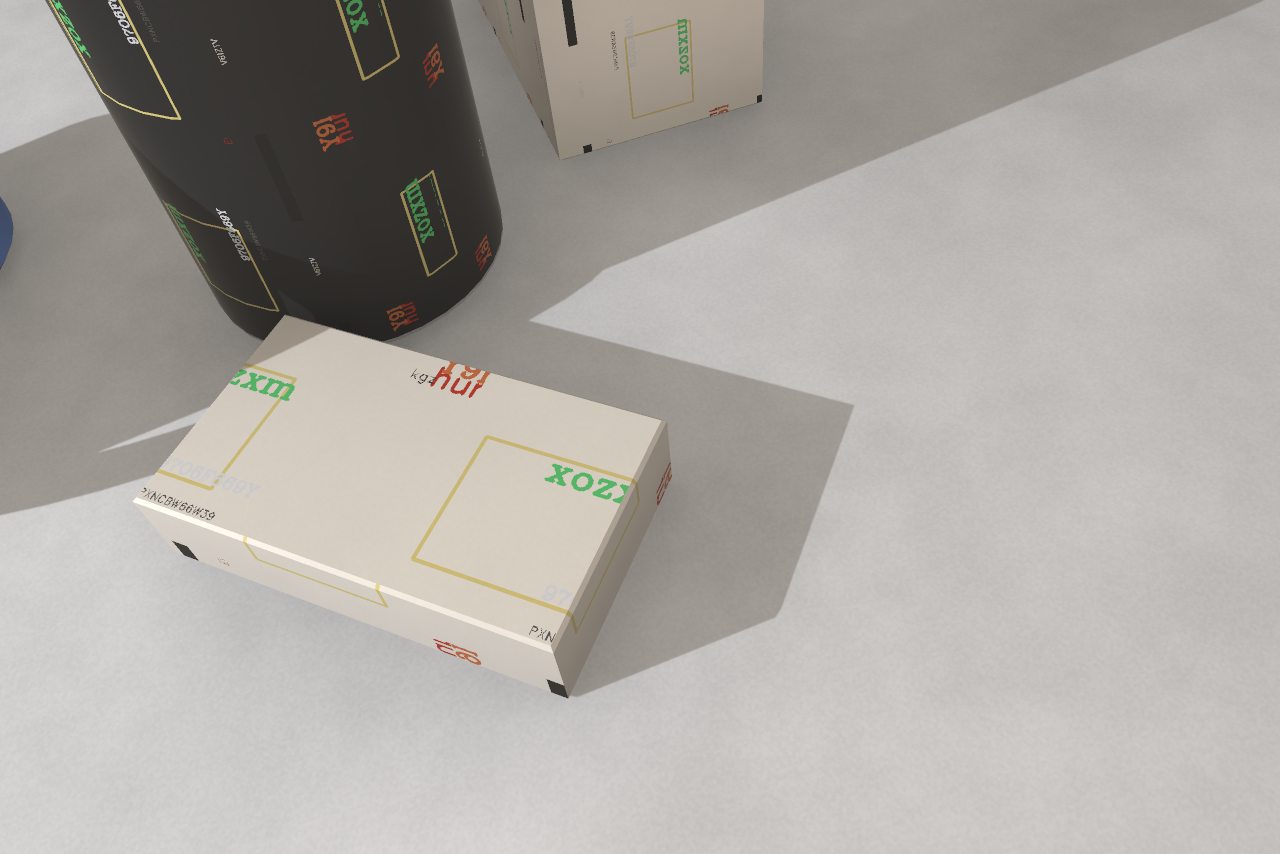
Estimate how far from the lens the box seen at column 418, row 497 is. The box seen at column 418, row 497 sits about 19.3 centimetres away.
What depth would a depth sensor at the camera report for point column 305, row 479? It's about 19.7 centimetres away.
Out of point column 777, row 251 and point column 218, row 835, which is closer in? Should be point column 218, row 835.
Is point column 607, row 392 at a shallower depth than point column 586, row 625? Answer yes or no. No.
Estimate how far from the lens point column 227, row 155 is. 19.5 centimetres, roughly.
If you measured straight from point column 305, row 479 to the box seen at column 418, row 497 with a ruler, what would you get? The distance is about 2.3 centimetres.
